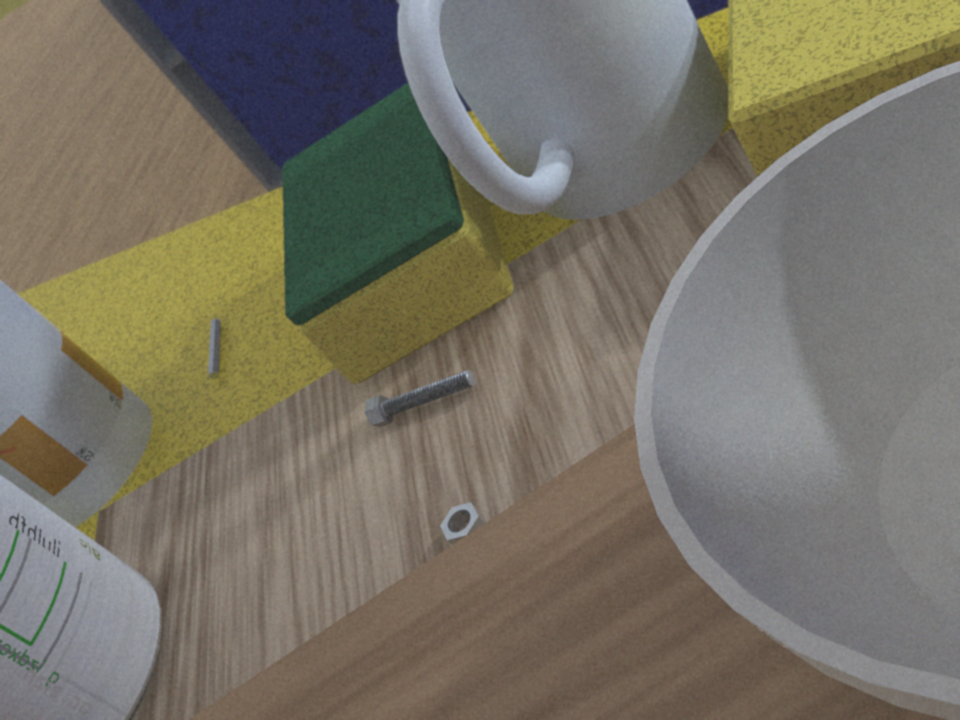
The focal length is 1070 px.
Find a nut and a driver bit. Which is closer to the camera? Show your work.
Nut: pixel (459, 520), depth ≈ 26.9 cm
Driver bit: pixel (214, 349), depth ≈ 39.1 cm
Depths: 26.9 < 39.1
Answer: nut
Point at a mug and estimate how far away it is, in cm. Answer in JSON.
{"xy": [565, 97], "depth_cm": 29.2}
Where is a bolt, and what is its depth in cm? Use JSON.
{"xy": [390, 407], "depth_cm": 30.8}
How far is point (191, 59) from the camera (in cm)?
82.8
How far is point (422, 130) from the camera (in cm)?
34.0
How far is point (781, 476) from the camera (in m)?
0.19
